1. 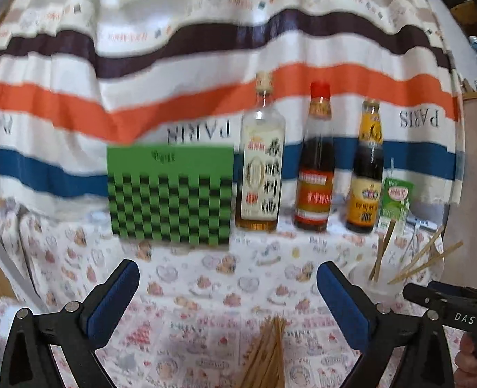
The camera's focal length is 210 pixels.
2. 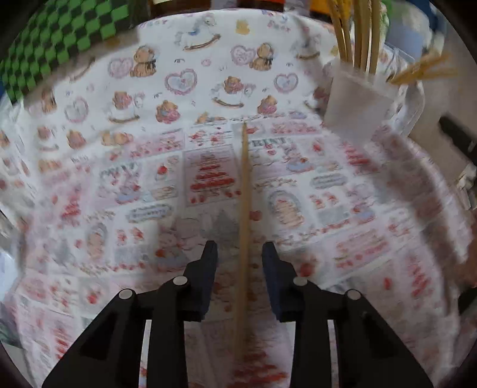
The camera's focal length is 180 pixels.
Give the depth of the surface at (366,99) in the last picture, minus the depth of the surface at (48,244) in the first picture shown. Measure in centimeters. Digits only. -14
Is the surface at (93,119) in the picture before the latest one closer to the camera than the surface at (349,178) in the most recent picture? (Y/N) N
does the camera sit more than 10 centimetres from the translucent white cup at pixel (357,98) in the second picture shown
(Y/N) Y
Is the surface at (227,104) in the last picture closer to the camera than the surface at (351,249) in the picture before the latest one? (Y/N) Y
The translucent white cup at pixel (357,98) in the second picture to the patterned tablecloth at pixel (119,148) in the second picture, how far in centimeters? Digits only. 30
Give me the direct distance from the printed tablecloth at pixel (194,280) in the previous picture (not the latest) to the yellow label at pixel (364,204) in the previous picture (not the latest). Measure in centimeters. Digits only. 32
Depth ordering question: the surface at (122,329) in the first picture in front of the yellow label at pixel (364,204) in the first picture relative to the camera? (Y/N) Y
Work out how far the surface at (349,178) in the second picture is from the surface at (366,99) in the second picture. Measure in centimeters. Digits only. 10
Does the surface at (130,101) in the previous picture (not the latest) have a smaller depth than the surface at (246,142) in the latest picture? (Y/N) N
